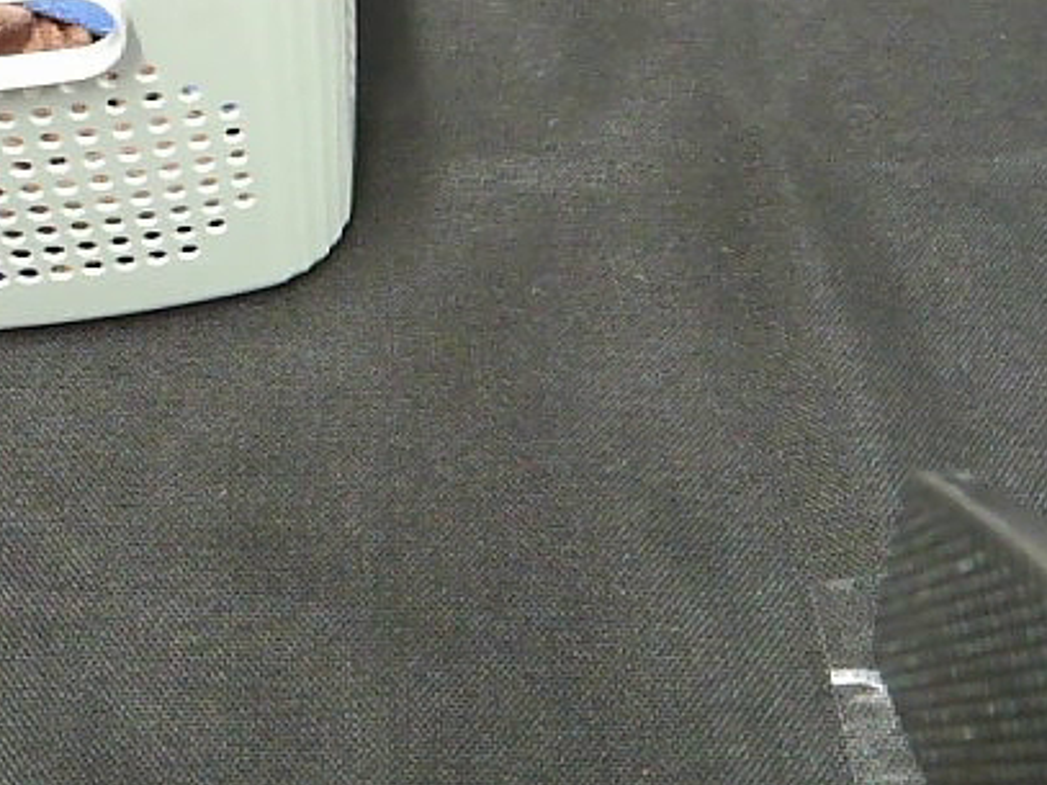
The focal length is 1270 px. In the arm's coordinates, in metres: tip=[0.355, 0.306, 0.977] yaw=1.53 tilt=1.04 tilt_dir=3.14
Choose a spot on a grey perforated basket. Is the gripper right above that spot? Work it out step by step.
Grey perforated basket: pixel (11, 181)
Going straight down, the gripper lands: below the image
Error right in the image: about -0.115 m
Error up in the image: about 0.192 m
Image right, in the arm's axes = (cos(yaw), sin(yaw)) = (cos(1.53), sin(1.53)) = (0.041, 0.999)
Image up, in the arm's axes = (-sin(yaw), cos(yaw)) = (-0.999, 0.041)
Move = error right * image right + error up * image up = -0.115 * (0.041, 0.999) + 0.192 * (-0.999, 0.041) = (-0.197, -0.107) m
Target = tip + move = (0.355, 0.306) + (-0.197, -0.107) = (0.158, 0.199) m
Length of the move = sqrt((-0.197)^2 + (-0.107)^2) = 0.224 m
Lined up (within 0.02 m)? 0.224 >= 0.02, so no
